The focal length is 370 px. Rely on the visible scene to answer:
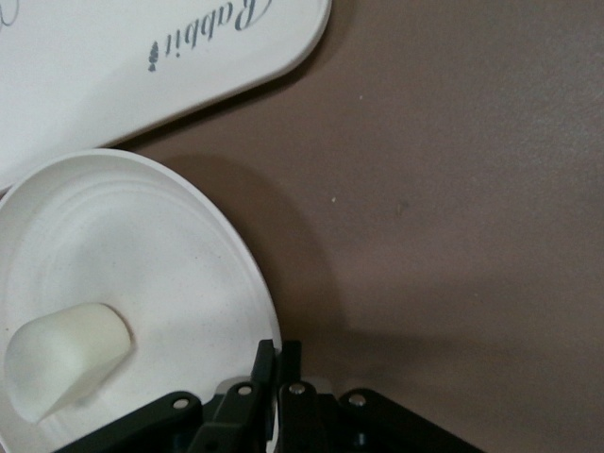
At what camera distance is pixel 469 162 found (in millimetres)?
146

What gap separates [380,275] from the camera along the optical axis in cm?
16.0

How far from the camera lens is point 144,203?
183mm

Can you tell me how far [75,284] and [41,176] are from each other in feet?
0.211

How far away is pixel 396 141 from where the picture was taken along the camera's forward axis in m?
0.157

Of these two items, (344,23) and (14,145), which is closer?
(344,23)

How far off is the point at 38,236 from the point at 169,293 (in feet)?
0.293

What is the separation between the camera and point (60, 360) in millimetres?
172

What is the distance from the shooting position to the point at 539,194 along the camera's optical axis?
0.136 metres

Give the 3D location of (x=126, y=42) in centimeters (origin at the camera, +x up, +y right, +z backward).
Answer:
(10.9, -10.5, -21.3)

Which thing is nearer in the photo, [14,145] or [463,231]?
[463,231]

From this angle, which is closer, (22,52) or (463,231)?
(463,231)

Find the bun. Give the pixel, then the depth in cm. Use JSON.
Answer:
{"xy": [67, 354], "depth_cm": 17.3}

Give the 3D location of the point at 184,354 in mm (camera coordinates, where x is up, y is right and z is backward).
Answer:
(-66, -62, -189)

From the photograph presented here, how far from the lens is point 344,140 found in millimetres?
166

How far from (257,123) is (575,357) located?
16.6 cm

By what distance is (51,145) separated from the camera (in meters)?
0.241

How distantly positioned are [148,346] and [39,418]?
0.180 ft
